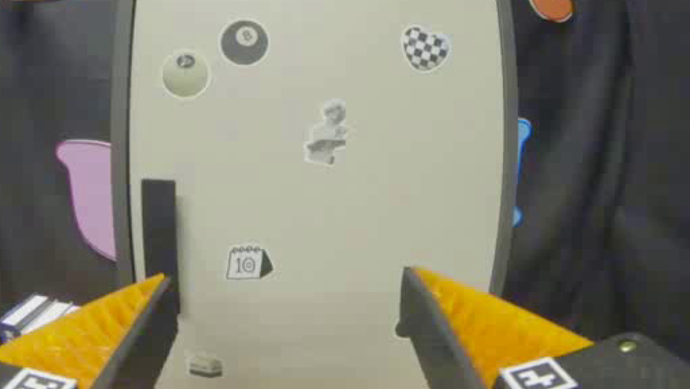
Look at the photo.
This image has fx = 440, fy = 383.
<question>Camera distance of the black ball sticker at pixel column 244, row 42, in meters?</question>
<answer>Approximately 0.342 m.</answer>
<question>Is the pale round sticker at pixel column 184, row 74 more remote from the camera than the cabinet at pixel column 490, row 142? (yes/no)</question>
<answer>No.</answer>
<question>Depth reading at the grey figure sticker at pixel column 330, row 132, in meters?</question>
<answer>Somewhere near 0.368 m.</answer>
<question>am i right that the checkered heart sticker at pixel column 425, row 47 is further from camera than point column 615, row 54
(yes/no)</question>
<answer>No.</answer>
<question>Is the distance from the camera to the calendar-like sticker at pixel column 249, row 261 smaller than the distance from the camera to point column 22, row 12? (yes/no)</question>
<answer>Yes.</answer>
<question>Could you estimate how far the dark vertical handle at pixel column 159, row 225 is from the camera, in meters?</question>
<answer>The depth is 0.348 m.</answer>
